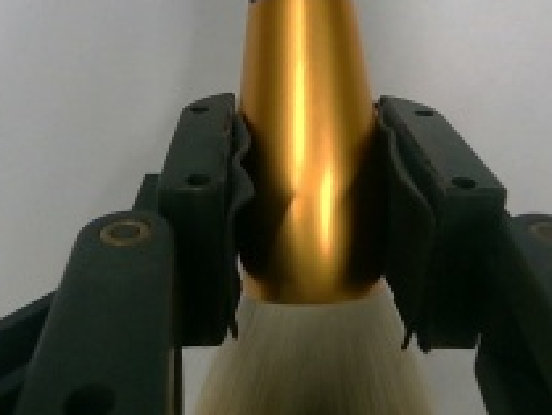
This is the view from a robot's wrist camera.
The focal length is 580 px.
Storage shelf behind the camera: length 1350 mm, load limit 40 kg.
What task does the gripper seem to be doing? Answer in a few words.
Gripping a brush
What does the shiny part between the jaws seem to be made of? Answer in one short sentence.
It seems to be made of gold-coloured metal.
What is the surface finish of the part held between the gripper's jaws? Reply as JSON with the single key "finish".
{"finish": "smooth and shiny"}
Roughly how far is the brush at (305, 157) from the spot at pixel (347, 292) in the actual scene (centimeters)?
2.1 cm
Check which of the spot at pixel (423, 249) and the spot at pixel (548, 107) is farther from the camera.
the spot at pixel (548, 107)
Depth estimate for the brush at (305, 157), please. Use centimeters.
8.2 cm
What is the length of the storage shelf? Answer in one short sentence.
The storage shelf is 1350 mm long.
